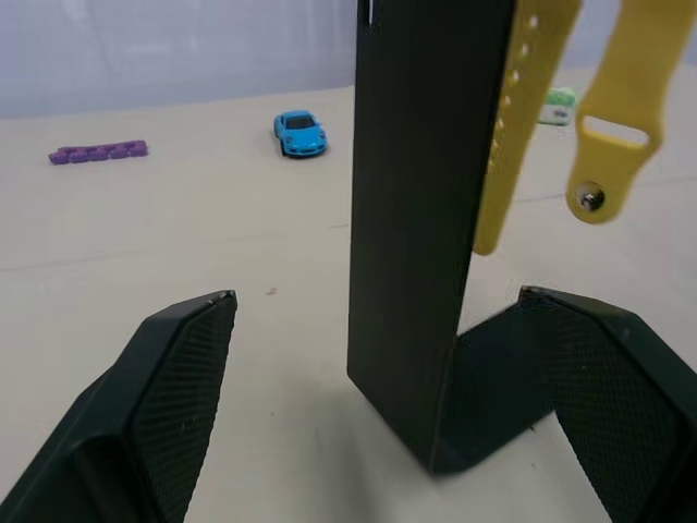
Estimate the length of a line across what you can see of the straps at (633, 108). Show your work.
Physical span: about 2.4 cm
Opposite edges: (583, 95), (663, 117)
Span in the image = sqrt((663 - 583)^2 + (117 - 95)^2) = 83 px
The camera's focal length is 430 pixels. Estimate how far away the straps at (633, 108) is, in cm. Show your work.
Distance from the camera = focal length * physical span / span in the image = 430 * 2.4 / 83 = 12.4 cm
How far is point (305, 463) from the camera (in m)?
0.17
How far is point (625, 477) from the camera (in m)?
0.07
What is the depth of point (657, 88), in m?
0.12
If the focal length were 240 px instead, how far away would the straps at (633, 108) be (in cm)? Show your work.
Distance from the camera = focal length * physical span / span in the image = 240 * 2.4 / 83 = 6.9 cm
